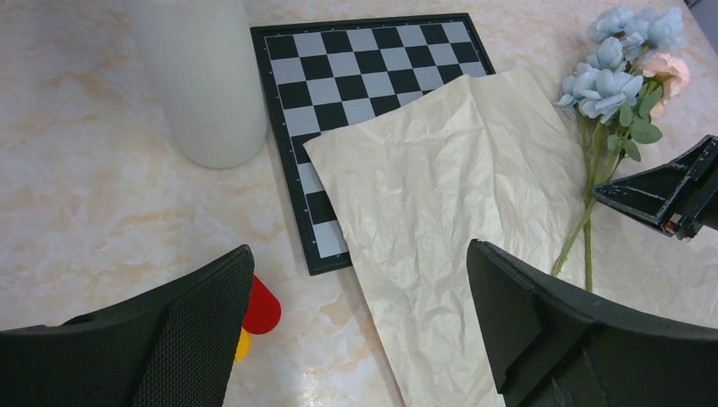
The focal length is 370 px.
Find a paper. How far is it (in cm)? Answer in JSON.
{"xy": [455, 171], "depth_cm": 40.8}
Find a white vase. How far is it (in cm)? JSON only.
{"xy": [193, 38], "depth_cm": 23.9}
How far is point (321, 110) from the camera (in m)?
0.434
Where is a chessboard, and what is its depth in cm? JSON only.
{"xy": [345, 69], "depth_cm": 46.0}
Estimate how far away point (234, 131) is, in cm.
34.5
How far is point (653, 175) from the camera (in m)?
0.401
